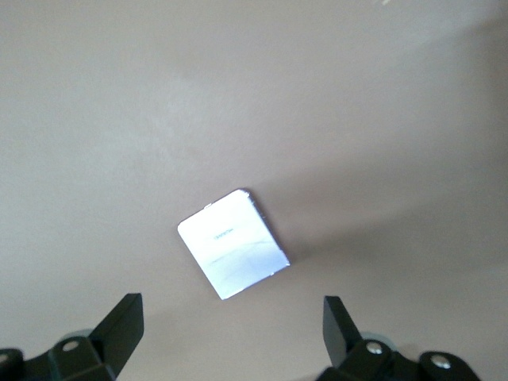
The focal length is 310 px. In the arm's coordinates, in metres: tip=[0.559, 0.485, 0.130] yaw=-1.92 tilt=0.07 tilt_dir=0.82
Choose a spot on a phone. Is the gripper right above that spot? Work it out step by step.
Phone: pixel (232, 244)
Going straight down, the gripper lands at: (251, 244)
Gap right in the image ≈ -0.017 m
Gap up in the image ≈ 0.001 m
Image right, in the arm's axes = (cos(yaw), sin(yaw)) = (cos(-1.92), sin(-1.92)) = (-0.342, -0.940)
Image up, in the arm's axes = (-sin(yaw), cos(yaw)) = (0.940, -0.342)
Move = gap right · image right + gap up · image up = -0.017 · (-0.342, -0.940) + 0.001 · (0.940, -0.342) = (0.007, 0.016) m
New position = tip + move = (0.559, 0.485) + (0.007, 0.016) = (0.566, 0.501) m
Distance to move = √(0.007² + 0.016²) = 0.017 m
Lined up (within 0.02 m)? 0.017 < 0.02, so yes
